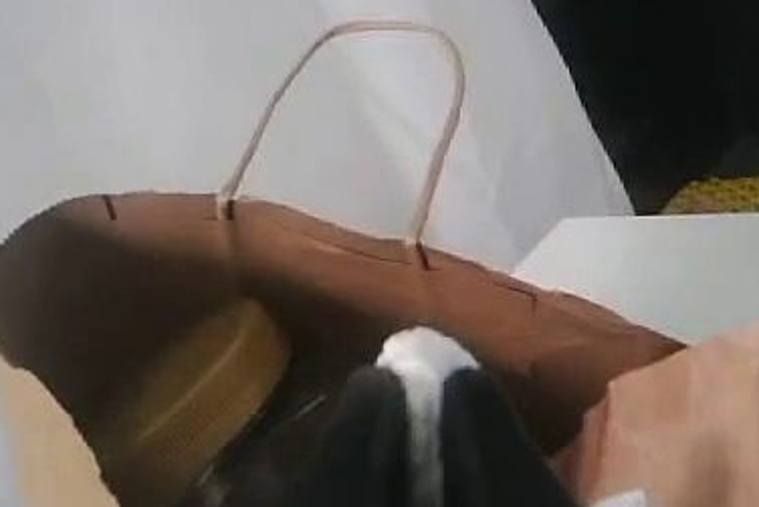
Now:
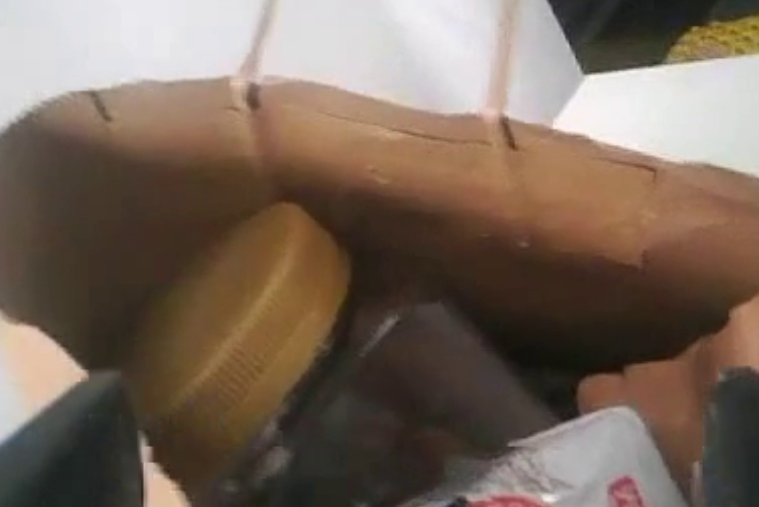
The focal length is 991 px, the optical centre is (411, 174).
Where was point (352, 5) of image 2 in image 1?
[352, 137]
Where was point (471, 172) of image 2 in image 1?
[393, 284]
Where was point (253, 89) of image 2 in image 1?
[230, 205]
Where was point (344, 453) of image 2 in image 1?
[266, 504]
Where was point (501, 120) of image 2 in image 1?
[417, 246]
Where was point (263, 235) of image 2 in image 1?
[225, 321]
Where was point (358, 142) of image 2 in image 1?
[306, 252]
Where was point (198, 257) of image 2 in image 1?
[172, 336]
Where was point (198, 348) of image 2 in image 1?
[160, 405]
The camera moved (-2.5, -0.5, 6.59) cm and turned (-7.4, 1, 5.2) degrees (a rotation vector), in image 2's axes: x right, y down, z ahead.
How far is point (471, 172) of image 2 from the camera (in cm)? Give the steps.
Same point in image 1: (393, 284)
Lens distortion: small
With the camera's turn undone = (393, 284) rotated by (7.4, -1, -5.2) degrees = (380, 158)
Disparity in x = 380 − 471 = -91 px
Pixels from centre = 380 − 411 = -31 px
Depth = (focal length × move right − pixels from centre × move ahead) / disparity = (991 × (-2.5) − (-31) × 6.59) / (-91) = (-2477.5 − (-204.29)) / (-91) = -2273.21 / (-91) = 25.0 cm
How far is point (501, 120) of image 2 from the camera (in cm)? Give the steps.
Same point in image 1: (417, 246)
Lens distortion: small
With the camera's turn undone = (417, 246) rotated by (7.4, -1, -5.2) degrees = (400, 118)
Disparity in x = 400 − 501 = -101 px
Pixels from centre = 400 − 411 = -11 px
Depth = (focal length × move right − pixels from centre × move ahead) / disparity = (991 × (-2.5) − (-11) × 6.59) / (-101) = (-2477.5 − (-72.49)) / (-101) = -2405.01 / (-101) = 23.8 cm
